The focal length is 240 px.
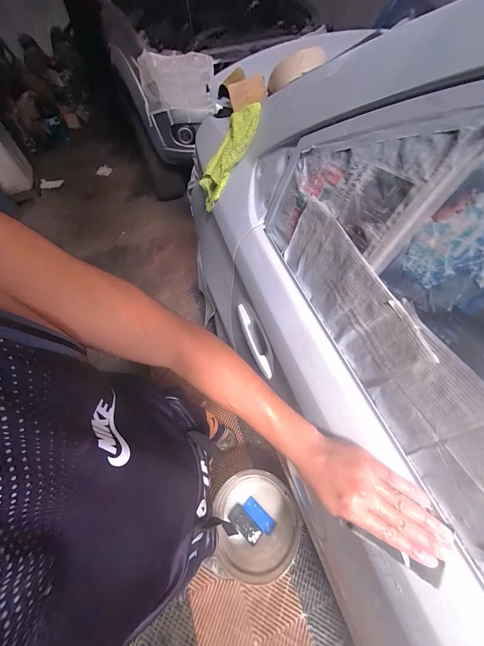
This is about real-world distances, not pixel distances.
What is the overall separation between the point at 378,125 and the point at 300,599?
1452 mm

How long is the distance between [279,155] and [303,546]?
4.622 feet

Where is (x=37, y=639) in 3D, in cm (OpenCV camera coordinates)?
(-15.5, 23.9, 18.1)

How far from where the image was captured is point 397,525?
0.28 meters

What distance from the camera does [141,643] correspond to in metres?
0.88

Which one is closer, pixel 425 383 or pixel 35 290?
pixel 35 290

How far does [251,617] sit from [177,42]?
2734 millimetres

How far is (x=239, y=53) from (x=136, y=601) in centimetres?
215.0

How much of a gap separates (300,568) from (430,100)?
142.3 centimetres

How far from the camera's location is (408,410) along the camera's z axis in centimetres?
30.8

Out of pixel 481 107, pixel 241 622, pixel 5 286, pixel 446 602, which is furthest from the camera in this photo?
pixel 241 622

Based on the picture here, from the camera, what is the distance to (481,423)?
0.781 ft

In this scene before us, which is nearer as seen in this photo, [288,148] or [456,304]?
[456,304]

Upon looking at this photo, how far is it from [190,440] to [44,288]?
373 millimetres

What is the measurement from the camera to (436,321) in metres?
0.27

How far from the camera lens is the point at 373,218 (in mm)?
322

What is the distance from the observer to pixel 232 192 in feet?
2.21

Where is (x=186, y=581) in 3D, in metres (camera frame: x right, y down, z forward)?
(-0.116, 0.537, 0.496)

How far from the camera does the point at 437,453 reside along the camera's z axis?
0.28m

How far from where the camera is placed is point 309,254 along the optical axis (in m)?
0.44

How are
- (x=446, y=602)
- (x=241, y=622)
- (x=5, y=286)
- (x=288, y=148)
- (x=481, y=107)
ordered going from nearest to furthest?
1. (x=5, y=286)
2. (x=481, y=107)
3. (x=446, y=602)
4. (x=288, y=148)
5. (x=241, y=622)

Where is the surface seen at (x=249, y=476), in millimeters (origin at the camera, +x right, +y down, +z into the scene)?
(34, 682, 1061)

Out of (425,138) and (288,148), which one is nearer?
(425,138)
